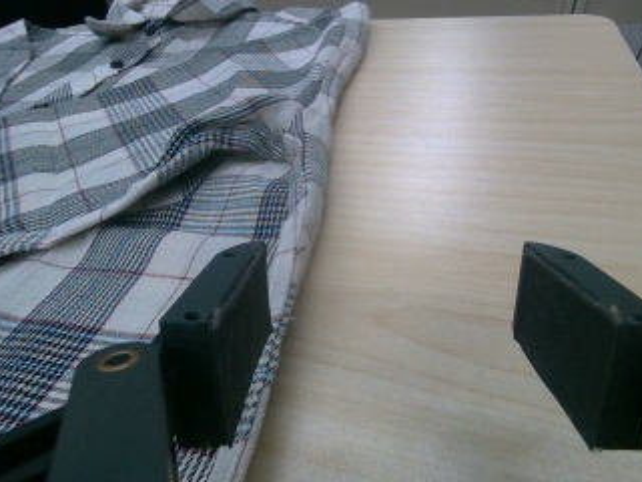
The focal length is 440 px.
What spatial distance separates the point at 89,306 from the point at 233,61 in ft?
0.753

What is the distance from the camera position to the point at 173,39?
415 mm

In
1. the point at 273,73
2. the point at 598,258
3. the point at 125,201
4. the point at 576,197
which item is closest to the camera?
the point at 598,258

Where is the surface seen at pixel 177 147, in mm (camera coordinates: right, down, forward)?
(-69, -45, 218)

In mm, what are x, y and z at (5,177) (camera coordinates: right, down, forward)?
(-169, -34, 246)

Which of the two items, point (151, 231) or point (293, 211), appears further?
point (151, 231)

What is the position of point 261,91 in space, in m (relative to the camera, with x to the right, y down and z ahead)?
(-0.037, -0.095, 0.279)

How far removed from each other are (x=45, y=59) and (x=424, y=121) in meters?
0.382

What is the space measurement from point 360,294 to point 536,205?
89mm

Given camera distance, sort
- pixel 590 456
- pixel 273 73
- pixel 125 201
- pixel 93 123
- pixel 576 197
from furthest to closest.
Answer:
pixel 273 73, pixel 93 123, pixel 125 201, pixel 576 197, pixel 590 456

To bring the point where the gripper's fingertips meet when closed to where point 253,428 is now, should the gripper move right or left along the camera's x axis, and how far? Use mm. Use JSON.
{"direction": "left", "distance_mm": 34}

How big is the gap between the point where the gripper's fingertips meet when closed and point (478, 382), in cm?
5.1

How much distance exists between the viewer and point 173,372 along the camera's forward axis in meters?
0.069

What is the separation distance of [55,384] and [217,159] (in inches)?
4.91

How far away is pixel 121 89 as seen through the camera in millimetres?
335

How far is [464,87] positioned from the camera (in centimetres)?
27.7

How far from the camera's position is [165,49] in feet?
1.315

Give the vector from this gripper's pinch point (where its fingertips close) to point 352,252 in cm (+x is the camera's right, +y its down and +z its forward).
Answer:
(-0.4, -0.2, 6.7)

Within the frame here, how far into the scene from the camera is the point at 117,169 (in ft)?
0.792

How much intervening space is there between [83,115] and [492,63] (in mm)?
285

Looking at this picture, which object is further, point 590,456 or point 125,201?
point 125,201

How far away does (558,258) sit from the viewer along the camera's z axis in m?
0.086

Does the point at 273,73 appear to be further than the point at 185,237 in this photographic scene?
Yes

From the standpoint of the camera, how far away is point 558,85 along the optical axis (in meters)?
0.262

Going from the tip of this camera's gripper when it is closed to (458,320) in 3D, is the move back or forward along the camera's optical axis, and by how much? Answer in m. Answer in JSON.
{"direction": "forward", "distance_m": 0.035}

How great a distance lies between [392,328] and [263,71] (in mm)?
236

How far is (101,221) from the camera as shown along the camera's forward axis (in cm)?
21.1
